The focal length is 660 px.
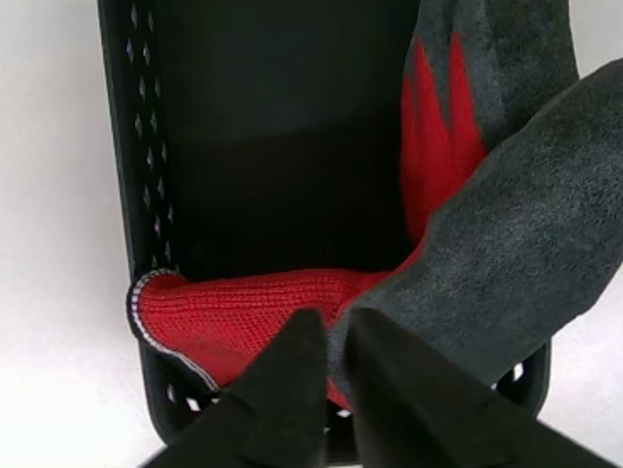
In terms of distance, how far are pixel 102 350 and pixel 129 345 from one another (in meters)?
0.012

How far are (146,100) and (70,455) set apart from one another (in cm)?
16.0

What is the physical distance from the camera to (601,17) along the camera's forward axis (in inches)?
10.32

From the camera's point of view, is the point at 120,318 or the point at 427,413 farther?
the point at 120,318

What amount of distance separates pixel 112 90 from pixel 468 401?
0.527ft

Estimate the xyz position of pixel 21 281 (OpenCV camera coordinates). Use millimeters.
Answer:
(-121, 20, 267)

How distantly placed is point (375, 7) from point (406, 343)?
7.50 inches

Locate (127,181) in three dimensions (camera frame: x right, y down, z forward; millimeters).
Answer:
(-58, -17, 205)

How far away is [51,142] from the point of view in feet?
0.845

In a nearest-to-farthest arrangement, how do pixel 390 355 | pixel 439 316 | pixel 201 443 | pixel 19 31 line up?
pixel 201 443 → pixel 390 355 → pixel 439 316 → pixel 19 31

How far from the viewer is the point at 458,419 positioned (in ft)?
0.224

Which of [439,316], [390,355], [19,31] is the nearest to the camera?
[390,355]

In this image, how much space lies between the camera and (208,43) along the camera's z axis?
0.249 meters

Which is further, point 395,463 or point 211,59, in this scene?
point 211,59

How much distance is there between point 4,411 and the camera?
0.904 feet

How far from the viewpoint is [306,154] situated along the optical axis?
0.849ft

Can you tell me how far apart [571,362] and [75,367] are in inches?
8.33

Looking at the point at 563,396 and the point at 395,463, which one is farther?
the point at 563,396

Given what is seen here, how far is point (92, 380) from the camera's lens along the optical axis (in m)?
0.276

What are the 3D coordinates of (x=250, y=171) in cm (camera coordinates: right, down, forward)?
(-2.4, -2.5, 25.9)

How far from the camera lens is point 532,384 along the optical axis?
22.7cm

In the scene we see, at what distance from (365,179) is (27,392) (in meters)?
0.169

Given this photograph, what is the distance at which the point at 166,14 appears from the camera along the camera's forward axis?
0.245 meters
